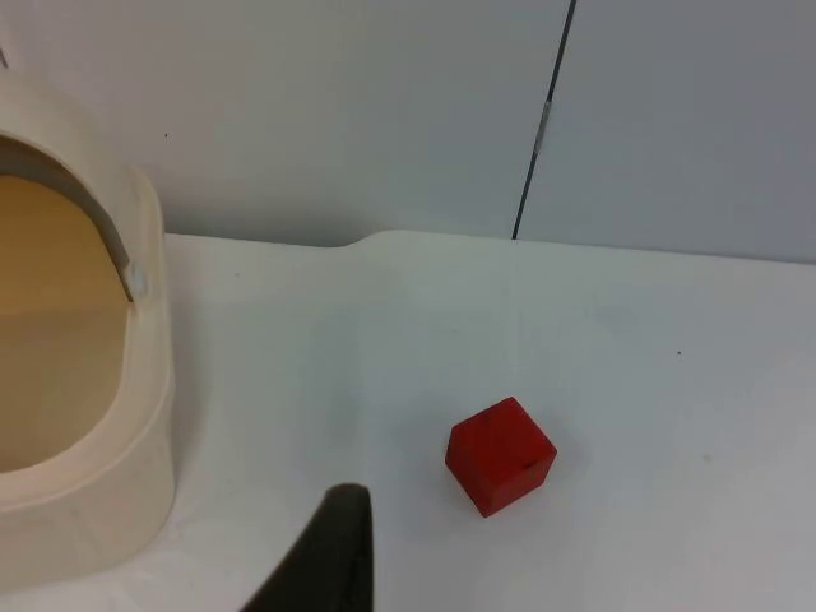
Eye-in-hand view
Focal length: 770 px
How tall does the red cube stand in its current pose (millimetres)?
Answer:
52
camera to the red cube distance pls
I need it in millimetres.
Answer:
499
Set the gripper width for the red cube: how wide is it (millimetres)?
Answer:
67
